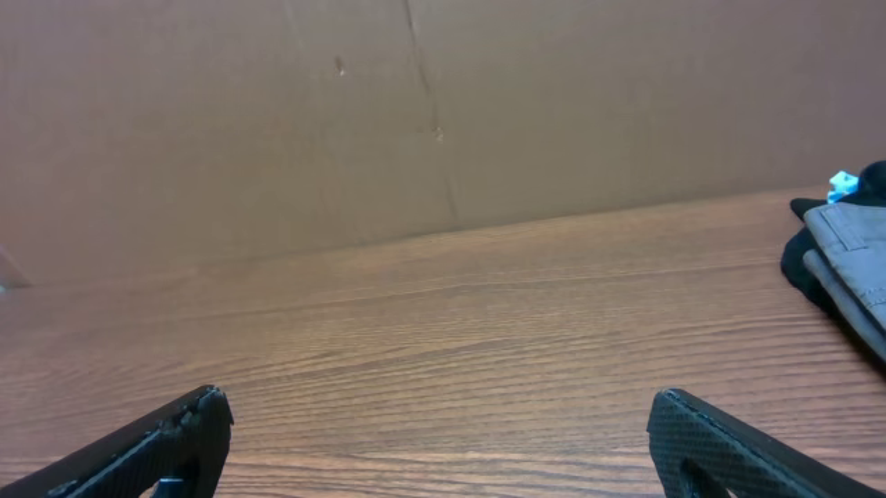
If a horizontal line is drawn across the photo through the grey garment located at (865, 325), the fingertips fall below it.
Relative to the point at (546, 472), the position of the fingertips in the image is higher.
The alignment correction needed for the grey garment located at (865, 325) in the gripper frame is 282 mm to the right and 99 mm down.
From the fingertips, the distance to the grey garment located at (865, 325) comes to 347 mm.
